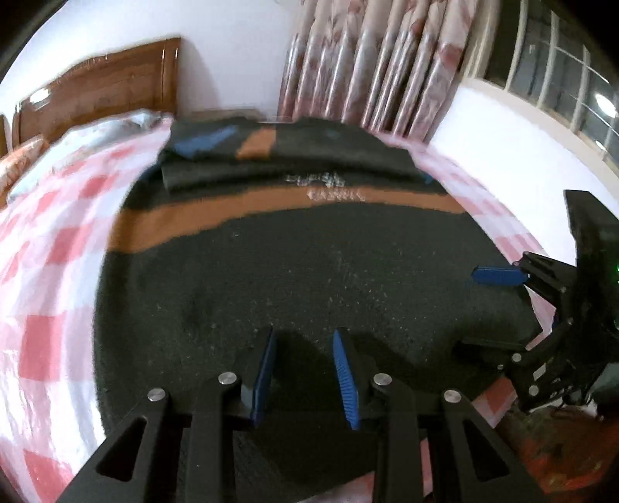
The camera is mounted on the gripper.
> Say the depth of point (334,115). Give it in cm.
89.2 centimeters
> How far is point (475,198) from where the picture was taken? Give it in cm.
37.8 centimeters
> Is it point (194,383) or point (265,254) that's farther from the camera?
point (265,254)
> Determine whether point (356,178) is positioned at a distance of less than 40 centimeters from the camera.
yes
